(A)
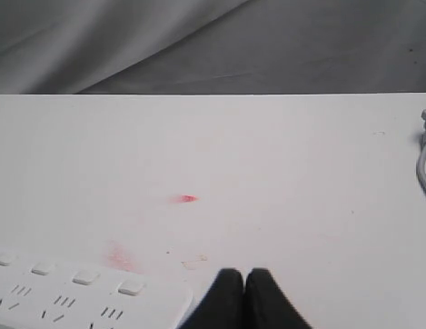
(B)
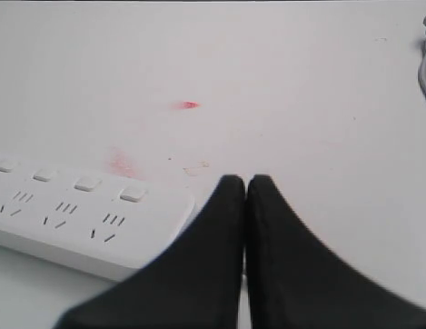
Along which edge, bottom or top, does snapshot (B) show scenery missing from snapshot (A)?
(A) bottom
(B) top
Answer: (A) bottom
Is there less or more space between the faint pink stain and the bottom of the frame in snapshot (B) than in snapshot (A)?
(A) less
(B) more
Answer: (B) more
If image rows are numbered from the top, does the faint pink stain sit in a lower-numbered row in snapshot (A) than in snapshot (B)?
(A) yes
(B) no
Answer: (B) no
